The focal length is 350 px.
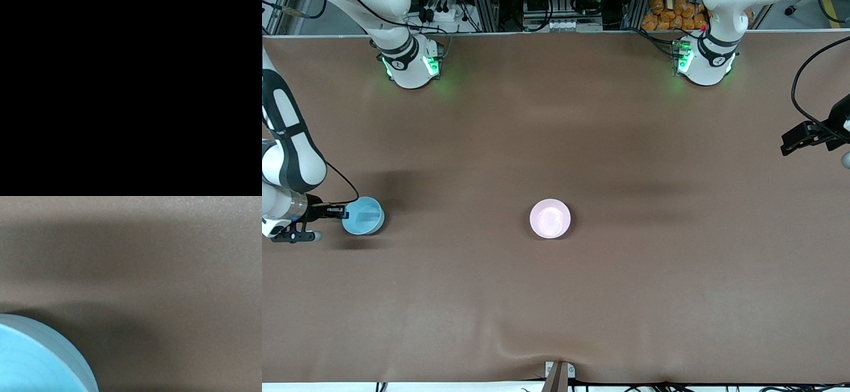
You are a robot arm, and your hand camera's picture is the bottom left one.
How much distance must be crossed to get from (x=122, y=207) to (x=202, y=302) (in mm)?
61

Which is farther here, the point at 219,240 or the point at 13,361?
the point at 13,361

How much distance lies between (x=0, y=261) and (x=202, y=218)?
0.341 feet

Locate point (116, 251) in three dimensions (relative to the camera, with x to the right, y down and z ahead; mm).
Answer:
(-7, -21, 177)

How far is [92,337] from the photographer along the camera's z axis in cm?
18.9

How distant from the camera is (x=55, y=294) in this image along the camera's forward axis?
185mm

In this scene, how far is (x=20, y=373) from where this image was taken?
7.57 inches

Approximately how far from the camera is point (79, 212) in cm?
17.4

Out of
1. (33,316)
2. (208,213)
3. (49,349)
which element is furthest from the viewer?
(33,316)

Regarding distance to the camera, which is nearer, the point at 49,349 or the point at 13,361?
the point at 49,349

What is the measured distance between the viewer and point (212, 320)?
0.588 feet

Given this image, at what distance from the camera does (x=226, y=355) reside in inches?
7.17

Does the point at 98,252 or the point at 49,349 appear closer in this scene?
the point at 49,349

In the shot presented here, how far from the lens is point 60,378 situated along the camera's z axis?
0.191m

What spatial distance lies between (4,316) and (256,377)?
0.132m

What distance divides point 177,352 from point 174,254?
2.02 inches

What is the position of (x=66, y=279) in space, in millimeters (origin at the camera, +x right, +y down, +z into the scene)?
(-33, -7, 182)

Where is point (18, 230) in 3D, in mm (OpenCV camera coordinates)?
(-56, -32, 178)

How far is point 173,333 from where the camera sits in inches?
7.21

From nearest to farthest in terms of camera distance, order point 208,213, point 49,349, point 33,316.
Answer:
point 49,349
point 208,213
point 33,316

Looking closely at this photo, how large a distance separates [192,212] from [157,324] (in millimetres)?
58

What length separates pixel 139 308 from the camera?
0.598 feet

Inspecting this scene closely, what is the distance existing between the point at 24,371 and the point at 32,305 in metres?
0.037
